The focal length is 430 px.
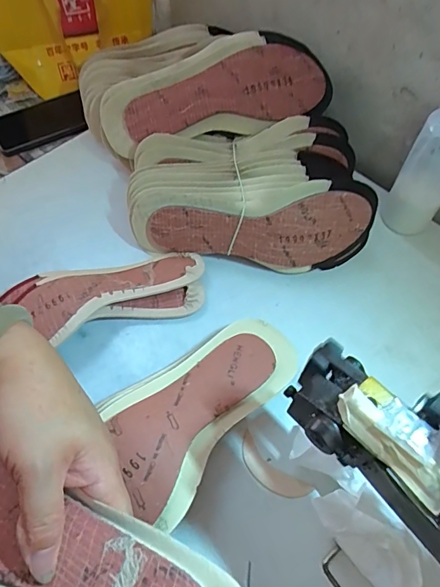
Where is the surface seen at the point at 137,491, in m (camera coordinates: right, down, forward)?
(-0.061, 0.148, 0.322)

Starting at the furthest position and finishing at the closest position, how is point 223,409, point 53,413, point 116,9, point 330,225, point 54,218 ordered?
point 116,9 > point 54,218 > point 330,225 > point 223,409 > point 53,413

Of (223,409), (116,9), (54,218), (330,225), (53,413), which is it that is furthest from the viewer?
(116,9)

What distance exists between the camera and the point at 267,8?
563 millimetres

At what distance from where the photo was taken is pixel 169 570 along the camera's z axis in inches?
9.05

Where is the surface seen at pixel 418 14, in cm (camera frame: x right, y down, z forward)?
(19.7, -27.7, 42.8)

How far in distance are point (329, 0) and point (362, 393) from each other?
0.469 metres

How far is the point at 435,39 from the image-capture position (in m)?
0.431

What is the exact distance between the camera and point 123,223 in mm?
569

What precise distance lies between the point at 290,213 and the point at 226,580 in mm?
324

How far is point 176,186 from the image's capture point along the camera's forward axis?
18.51 inches

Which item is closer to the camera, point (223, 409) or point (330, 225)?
point (223, 409)

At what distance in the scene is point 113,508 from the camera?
246 millimetres

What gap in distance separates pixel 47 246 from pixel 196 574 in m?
0.445

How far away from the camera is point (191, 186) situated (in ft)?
1.529

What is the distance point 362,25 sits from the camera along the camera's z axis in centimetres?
47.6

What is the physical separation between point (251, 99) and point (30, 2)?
393 mm

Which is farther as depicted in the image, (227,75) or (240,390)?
(227,75)

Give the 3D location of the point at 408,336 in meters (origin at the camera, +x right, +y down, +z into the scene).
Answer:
(0.199, 0.045, 0.454)

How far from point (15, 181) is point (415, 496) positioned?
22.46 inches

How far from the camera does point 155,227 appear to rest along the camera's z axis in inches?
18.50

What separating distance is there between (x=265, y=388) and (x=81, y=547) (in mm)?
201
